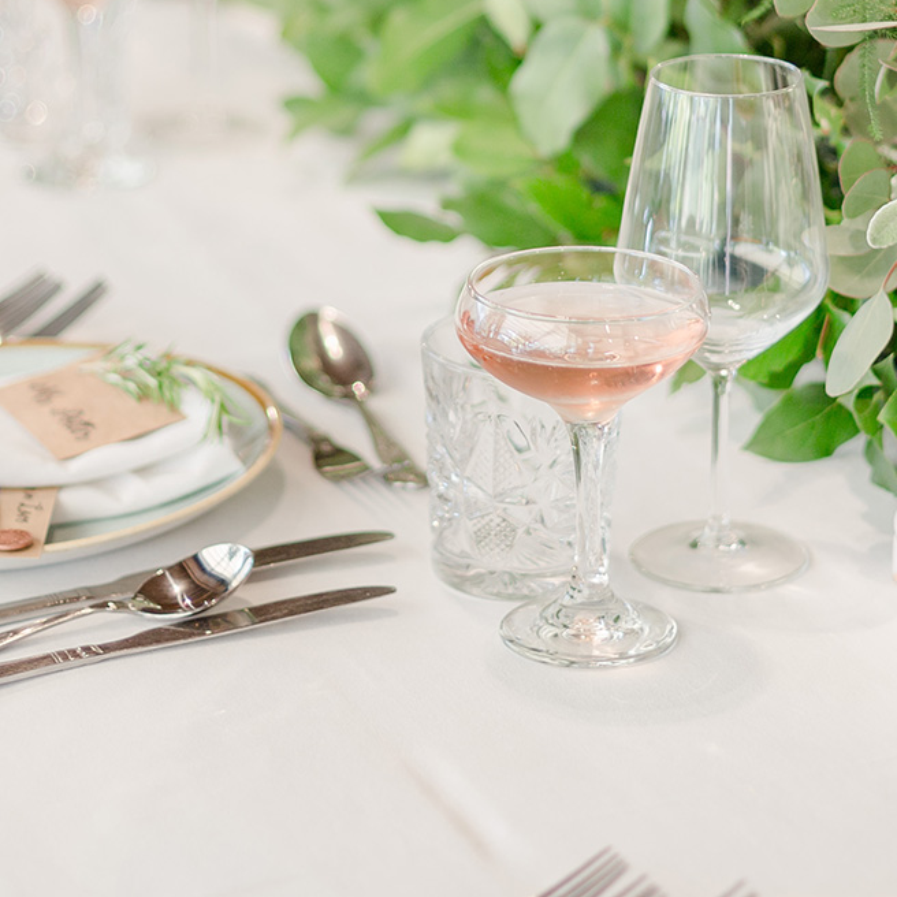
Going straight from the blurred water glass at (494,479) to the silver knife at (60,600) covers 173 mm.
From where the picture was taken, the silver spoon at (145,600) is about 1018 mm away.
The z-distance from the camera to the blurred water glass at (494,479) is 1052 mm.
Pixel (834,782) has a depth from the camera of 935 mm.
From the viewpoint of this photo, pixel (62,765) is 942 mm away.
